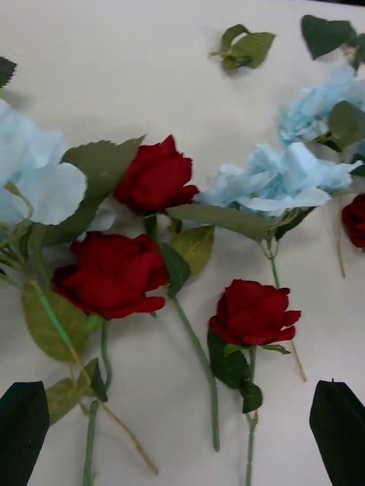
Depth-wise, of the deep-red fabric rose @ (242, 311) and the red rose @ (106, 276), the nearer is the red rose.
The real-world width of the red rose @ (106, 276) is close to 7cm.
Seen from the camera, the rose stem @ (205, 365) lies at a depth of 31cm.
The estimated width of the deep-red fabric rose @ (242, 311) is 8cm.
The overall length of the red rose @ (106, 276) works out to 9cm.
